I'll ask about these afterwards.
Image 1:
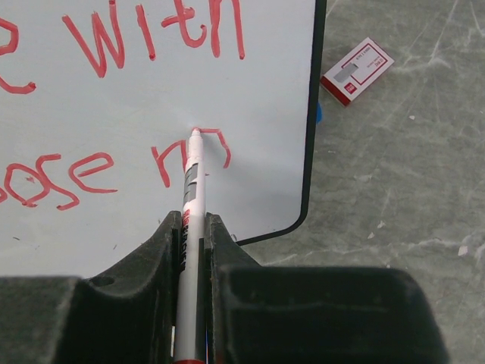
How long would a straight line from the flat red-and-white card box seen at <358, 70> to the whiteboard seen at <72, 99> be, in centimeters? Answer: 27.1cm
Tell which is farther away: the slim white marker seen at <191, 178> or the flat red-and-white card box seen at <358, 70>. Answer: the flat red-and-white card box
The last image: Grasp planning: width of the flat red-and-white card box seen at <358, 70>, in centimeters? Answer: 3.7cm
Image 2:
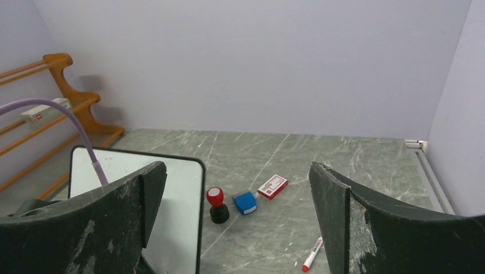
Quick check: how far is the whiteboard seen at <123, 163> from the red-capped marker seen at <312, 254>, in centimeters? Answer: 37.4cm
